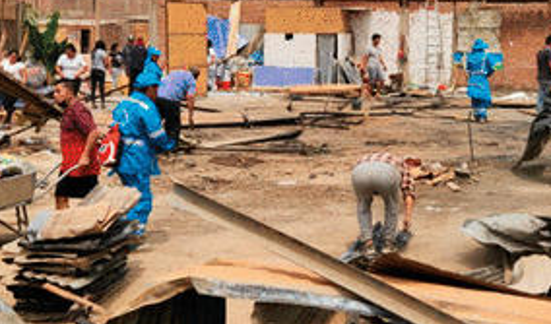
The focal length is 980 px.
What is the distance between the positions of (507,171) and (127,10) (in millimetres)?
42510

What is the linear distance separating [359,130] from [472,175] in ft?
19.6

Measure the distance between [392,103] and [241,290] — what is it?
799 inches

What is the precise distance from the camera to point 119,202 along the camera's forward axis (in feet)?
26.6

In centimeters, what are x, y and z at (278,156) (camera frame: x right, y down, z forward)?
(5, -9, 1595)

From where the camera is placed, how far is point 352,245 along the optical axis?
929 centimetres

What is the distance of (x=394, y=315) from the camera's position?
13.7ft

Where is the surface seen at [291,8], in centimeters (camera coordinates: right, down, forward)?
(54, -482, 3110)

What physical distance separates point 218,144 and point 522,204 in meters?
6.76

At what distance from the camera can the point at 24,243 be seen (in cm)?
747

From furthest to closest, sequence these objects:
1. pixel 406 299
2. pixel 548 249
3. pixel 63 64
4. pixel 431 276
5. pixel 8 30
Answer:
1. pixel 8 30
2. pixel 63 64
3. pixel 548 249
4. pixel 431 276
5. pixel 406 299

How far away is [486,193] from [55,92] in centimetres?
560

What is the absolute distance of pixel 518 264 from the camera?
20.9ft

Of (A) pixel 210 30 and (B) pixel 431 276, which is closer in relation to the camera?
(B) pixel 431 276

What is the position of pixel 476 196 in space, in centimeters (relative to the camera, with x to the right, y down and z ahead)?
(249, 43, 1198)

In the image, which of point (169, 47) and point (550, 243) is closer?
point (550, 243)

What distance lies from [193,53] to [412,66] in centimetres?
724

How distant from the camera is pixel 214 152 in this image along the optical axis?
16.4m

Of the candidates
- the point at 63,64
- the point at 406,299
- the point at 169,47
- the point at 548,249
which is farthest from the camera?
the point at 169,47

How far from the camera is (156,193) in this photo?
12.9 m

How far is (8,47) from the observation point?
111 ft

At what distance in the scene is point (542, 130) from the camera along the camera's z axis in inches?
509

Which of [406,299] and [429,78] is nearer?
[406,299]
